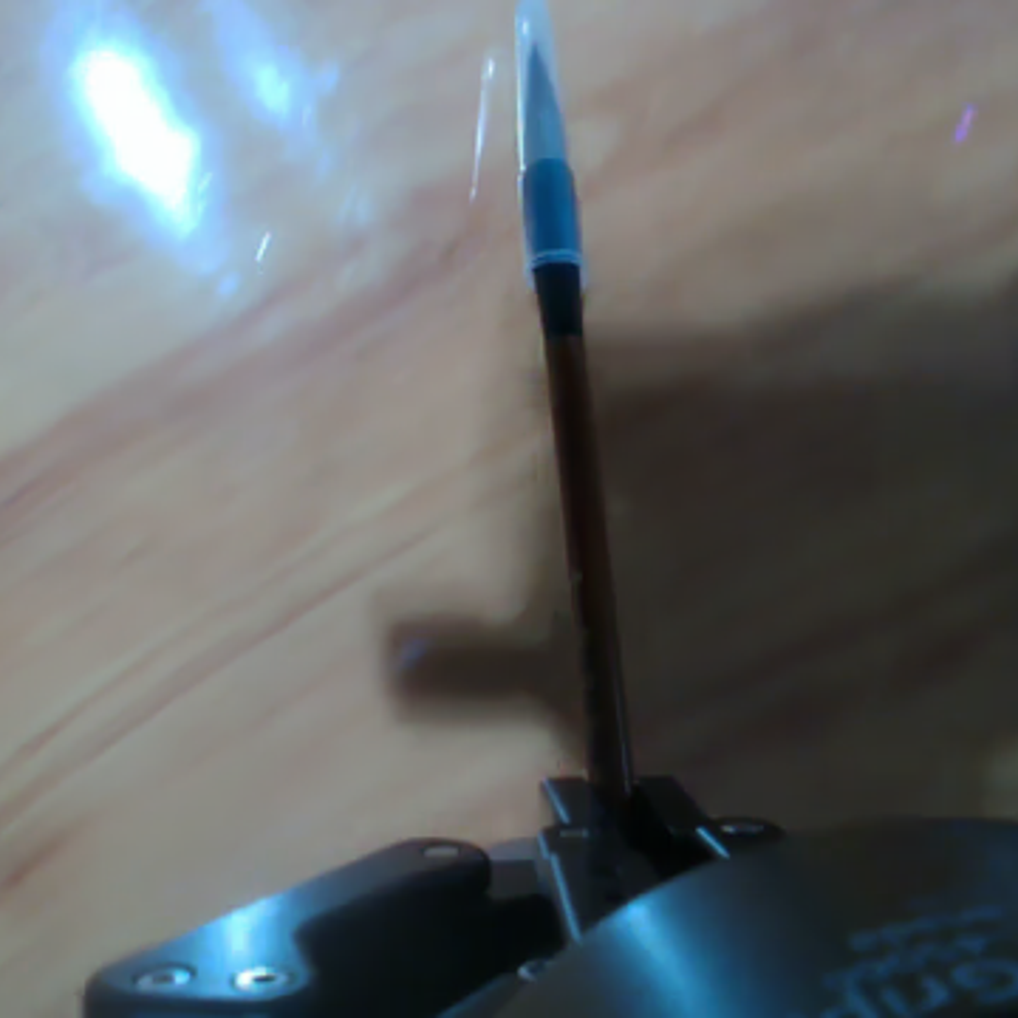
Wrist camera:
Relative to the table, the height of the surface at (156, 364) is 0.0 cm.
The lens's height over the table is 32.4 cm.
